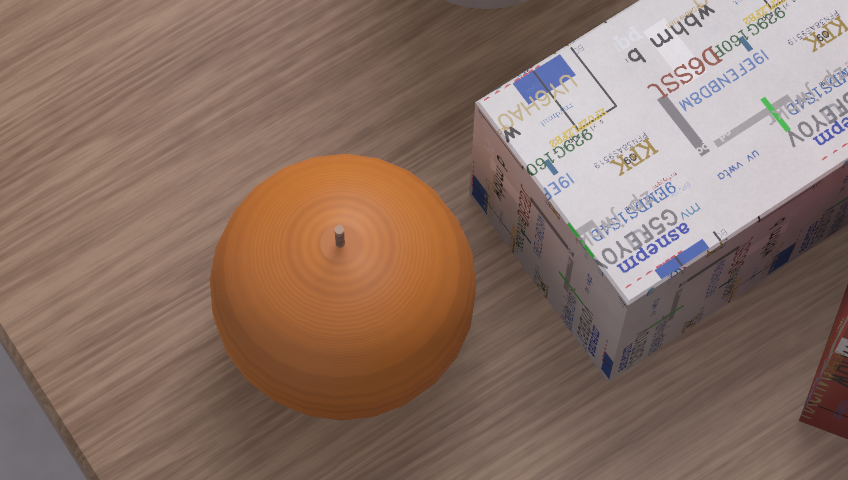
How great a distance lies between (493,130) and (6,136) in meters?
0.160

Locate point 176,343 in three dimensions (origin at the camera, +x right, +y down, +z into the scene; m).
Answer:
(-0.072, 0.030, 0.705)

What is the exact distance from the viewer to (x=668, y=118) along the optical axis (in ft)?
2.158

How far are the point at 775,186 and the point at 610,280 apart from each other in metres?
0.052

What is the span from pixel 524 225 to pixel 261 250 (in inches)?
3.20

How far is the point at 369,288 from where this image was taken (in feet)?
2.104

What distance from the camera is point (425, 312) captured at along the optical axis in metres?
0.648

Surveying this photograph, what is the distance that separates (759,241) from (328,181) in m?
0.120

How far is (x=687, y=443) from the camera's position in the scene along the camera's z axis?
696mm

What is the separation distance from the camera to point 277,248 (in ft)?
2.120

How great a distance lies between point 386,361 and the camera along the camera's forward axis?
0.647m

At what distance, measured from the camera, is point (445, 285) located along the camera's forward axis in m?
0.652

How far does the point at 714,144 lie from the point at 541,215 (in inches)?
2.00

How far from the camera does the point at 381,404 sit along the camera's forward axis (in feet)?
2.166

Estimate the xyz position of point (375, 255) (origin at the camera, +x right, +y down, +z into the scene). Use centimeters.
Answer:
(-1.3, 0.4, 64.4)

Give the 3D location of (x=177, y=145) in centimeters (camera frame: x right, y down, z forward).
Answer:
(-7.4, -2.8, 72.8)

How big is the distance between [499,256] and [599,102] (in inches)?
2.95

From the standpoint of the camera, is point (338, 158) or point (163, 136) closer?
point (338, 158)

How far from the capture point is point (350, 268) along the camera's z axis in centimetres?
64.2

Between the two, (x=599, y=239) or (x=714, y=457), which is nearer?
(x=599, y=239)
